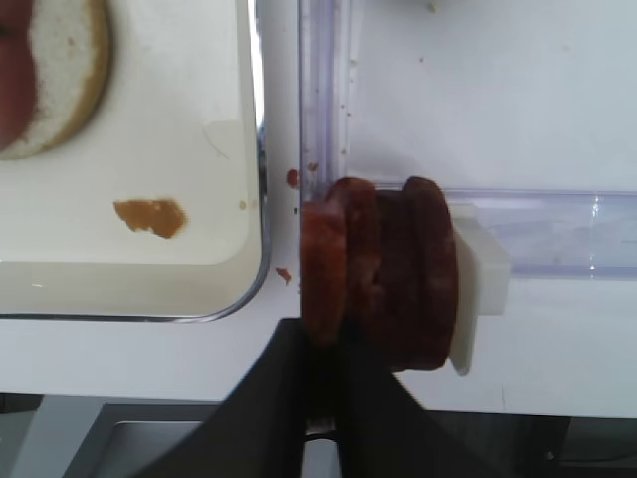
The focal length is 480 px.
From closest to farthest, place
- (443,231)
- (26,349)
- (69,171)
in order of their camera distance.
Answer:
(443,231)
(69,171)
(26,349)

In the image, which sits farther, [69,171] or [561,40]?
[69,171]

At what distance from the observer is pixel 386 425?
7.4cm

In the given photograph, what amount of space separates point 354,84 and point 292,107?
0.075 feet

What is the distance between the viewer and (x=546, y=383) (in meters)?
0.212

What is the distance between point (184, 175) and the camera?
178mm

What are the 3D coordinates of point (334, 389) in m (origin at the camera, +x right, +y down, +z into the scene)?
(0.003, 0.037, 0.110)

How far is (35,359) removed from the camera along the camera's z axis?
216 mm

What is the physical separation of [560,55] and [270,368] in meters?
0.138

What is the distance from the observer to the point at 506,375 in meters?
0.211

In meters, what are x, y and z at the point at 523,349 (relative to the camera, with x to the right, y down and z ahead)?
(0.085, 0.052, 0.205)

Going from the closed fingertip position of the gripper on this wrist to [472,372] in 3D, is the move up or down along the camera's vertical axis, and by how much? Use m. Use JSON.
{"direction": "down", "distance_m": 0.031}

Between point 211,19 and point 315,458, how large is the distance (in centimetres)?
37.3

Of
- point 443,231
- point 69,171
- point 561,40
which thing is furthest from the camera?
point 69,171

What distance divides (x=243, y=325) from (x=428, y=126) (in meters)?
0.110

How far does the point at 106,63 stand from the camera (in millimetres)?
157

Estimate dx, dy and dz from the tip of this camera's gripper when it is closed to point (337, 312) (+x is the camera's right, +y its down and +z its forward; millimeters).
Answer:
(4, -13, -7)

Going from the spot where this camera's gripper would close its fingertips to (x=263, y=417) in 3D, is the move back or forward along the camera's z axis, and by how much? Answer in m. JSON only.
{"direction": "back", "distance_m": 0.043}

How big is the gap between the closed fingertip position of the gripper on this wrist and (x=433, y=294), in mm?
35

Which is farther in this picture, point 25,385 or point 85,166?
point 25,385

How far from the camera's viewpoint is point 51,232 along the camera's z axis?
0.618ft

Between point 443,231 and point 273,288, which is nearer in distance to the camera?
point 443,231

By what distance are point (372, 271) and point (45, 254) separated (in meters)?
0.138

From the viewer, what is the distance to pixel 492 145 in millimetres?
171

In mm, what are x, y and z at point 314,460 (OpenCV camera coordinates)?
(-6, 201, 416)

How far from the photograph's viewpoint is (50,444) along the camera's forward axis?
17.28 inches
